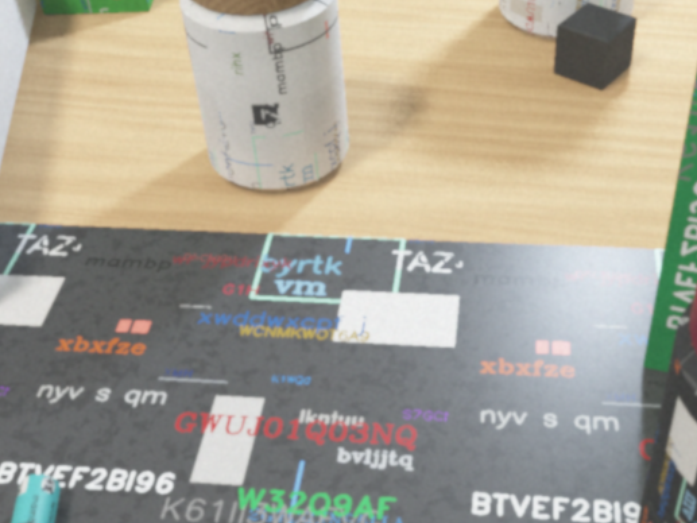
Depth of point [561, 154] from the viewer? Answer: around 54.3 cm
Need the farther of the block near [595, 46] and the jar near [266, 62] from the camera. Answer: the block
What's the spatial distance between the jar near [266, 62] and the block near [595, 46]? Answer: around 19.6 cm
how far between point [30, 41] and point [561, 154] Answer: around 34.1 cm
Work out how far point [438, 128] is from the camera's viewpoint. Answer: around 56.8 cm
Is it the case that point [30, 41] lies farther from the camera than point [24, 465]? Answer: yes
